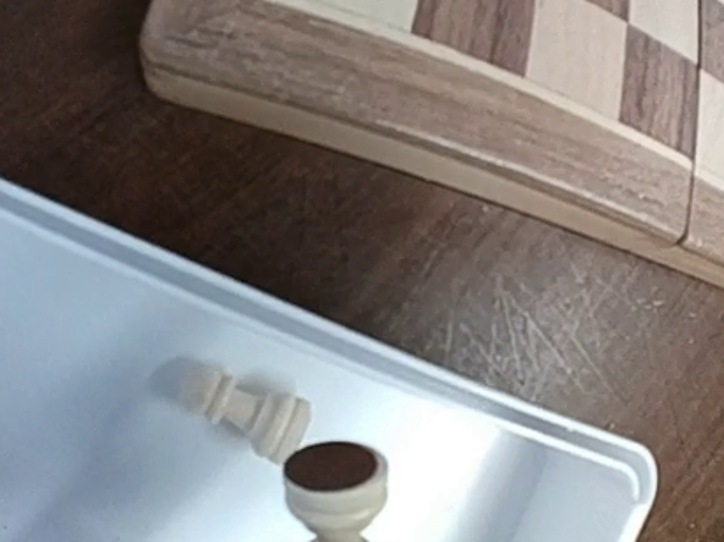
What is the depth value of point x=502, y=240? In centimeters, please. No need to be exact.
16

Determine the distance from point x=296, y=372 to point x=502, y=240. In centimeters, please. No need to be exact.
7

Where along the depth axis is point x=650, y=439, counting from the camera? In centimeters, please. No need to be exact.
17

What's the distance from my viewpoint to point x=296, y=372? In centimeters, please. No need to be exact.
14

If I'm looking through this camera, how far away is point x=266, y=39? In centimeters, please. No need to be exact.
11

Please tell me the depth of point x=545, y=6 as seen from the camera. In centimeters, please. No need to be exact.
13

